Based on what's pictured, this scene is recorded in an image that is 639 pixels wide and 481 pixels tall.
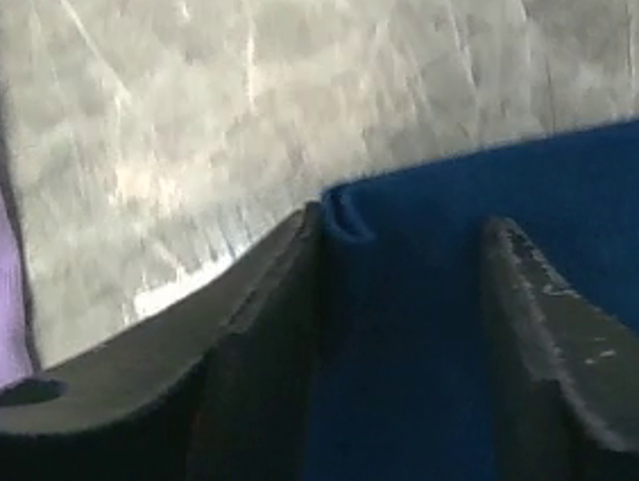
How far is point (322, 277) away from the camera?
0.491 feet

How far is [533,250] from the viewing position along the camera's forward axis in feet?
0.398

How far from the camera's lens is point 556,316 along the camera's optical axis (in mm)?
97

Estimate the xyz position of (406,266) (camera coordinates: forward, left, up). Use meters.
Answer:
(0.155, -0.015, -0.004)

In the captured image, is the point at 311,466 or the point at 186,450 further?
the point at 311,466

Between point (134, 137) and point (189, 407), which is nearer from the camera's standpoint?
point (189, 407)

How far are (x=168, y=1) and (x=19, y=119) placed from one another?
34 mm

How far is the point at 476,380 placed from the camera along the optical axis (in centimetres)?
15.4

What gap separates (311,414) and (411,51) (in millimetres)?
65

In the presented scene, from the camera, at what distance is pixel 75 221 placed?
6.50 inches

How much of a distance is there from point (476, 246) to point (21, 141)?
8.3 centimetres

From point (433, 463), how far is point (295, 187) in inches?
2.09

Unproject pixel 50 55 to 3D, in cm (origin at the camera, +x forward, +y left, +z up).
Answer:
(16.3, 4.8, 3.3)

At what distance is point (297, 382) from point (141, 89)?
6.3cm

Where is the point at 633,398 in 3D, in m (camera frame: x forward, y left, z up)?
(0.075, -0.027, -0.013)

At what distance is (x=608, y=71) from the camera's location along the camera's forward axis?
0.492 feet

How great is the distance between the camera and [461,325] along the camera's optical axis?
0.505 ft

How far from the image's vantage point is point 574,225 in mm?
150

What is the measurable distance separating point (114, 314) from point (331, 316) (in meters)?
0.039

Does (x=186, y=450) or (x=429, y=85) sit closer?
(x=186, y=450)

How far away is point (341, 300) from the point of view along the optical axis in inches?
6.19
